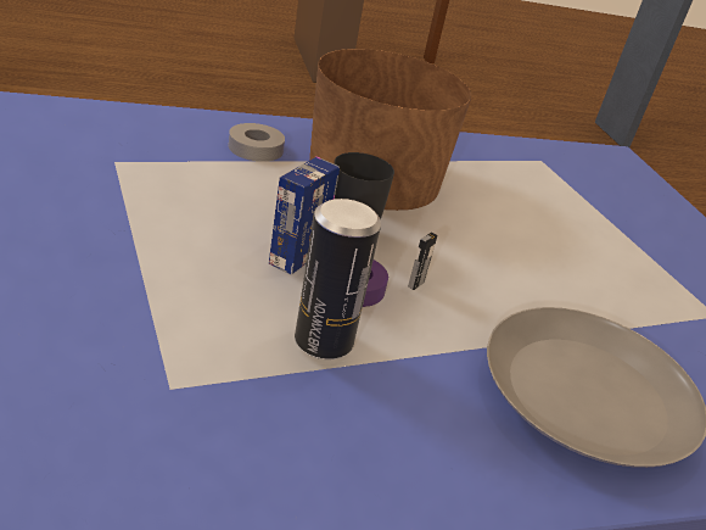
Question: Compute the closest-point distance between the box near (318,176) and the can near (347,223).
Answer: 7.6 cm

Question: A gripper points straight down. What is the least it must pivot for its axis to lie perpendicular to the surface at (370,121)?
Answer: 87 degrees

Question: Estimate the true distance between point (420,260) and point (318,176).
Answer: 13.0 cm

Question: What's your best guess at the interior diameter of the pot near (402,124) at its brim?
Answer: 18.3 cm

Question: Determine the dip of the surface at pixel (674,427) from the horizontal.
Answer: 26 degrees

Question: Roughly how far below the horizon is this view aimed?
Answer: 33 degrees

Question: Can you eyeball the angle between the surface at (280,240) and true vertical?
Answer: 0 degrees

